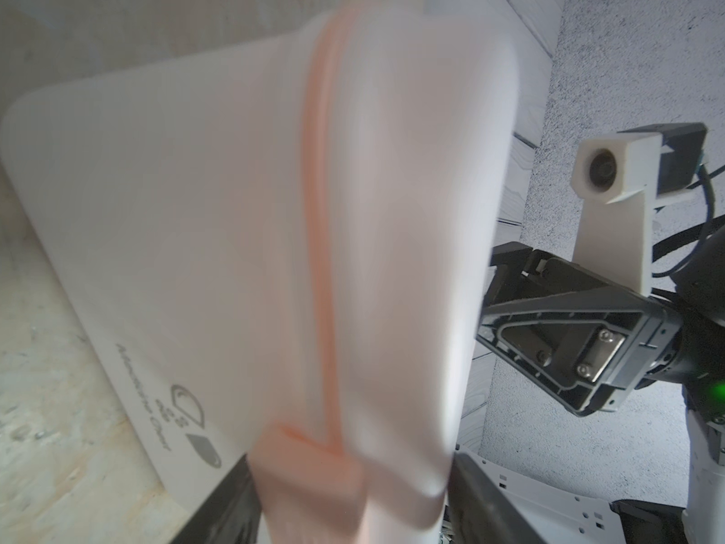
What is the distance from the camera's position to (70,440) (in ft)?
0.402

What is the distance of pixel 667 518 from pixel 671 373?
0.291 m

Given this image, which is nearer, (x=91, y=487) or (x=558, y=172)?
(x=91, y=487)

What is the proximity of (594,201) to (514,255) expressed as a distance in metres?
0.057

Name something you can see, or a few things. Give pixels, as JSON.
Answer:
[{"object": "peach latch", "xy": [306, 472]}]

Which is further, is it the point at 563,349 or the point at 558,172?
the point at 558,172

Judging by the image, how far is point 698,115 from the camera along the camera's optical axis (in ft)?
1.556

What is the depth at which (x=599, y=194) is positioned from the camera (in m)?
0.170

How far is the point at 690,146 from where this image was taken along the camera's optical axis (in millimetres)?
155

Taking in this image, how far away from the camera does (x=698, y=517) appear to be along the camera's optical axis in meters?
0.306

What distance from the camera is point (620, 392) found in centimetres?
16.7

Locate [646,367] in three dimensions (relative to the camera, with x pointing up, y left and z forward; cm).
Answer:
(-4.7, -14.9, 16.6)

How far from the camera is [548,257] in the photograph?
21.8 cm

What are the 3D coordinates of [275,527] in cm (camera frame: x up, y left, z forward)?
(-6.4, 2.4, 7.7)

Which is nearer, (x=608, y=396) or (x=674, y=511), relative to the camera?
(x=608, y=396)

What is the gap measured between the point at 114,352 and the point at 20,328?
3.0 cm

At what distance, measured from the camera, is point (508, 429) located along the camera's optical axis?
70.4 cm

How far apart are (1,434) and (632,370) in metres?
0.281
